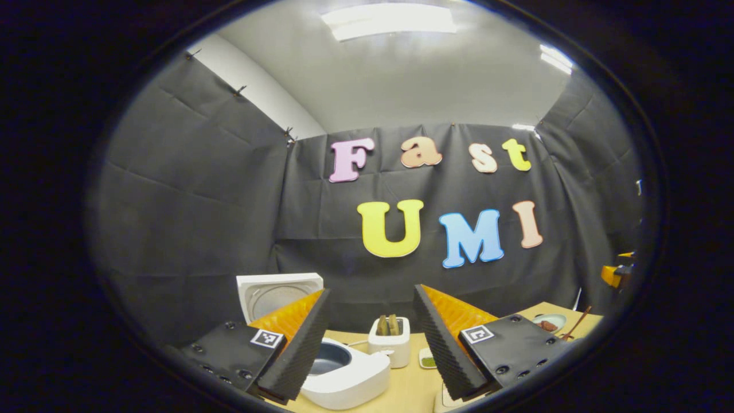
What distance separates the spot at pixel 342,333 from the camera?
~762 mm

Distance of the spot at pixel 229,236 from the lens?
~717 mm

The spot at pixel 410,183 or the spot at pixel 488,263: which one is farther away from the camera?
the spot at pixel 410,183

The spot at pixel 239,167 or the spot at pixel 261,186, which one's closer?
the spot at pixel 239,167

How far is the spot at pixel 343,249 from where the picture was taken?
~947 mm

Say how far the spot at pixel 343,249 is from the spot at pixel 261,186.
~682 mm

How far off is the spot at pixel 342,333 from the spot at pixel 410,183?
~1027 mm

